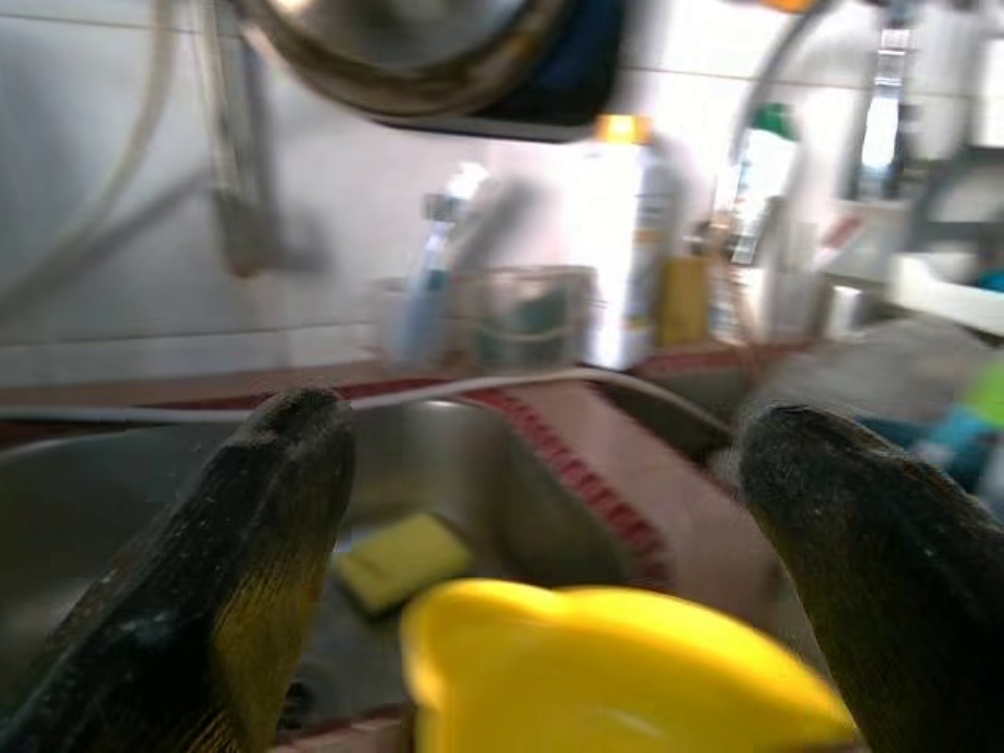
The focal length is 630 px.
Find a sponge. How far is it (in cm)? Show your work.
Pixel: (413, 556)
Endpoints: (348, 588), (456, 536)
Span in pixels = √((456 − 348)² + (588 − 536)²) = 120 px
Physical span ≈ 9.9 cm
Distance from the camera = focal length × physical span ÷ span in pixels = 630 × 9.9 ÷ 120 = 52.0 cm
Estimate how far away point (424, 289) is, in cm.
54.3
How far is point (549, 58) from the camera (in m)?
0.536
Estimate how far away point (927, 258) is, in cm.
74.1
